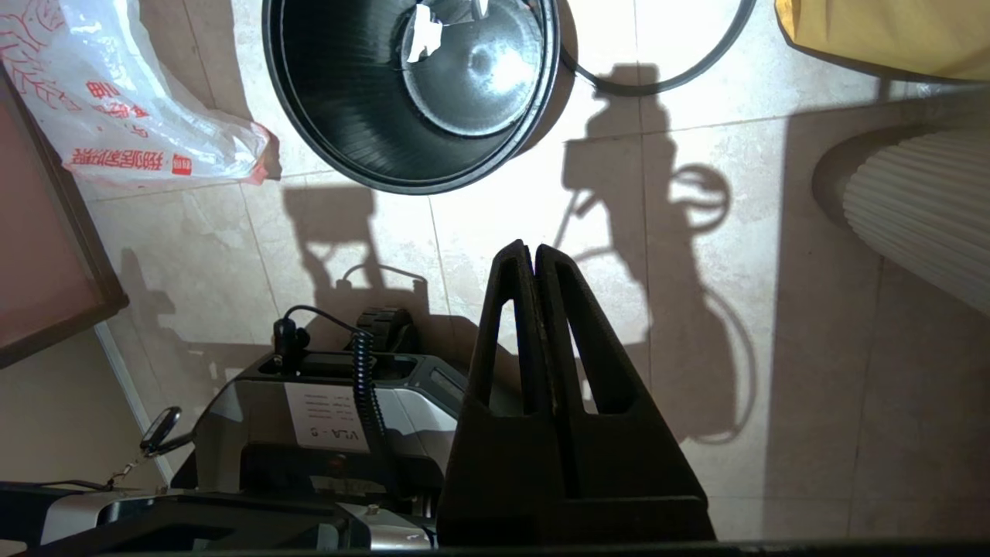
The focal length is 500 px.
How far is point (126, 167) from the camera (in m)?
0.76
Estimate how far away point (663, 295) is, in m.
0.74
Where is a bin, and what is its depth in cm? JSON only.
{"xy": [409, 85], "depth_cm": 67.6}
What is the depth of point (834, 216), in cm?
62.7
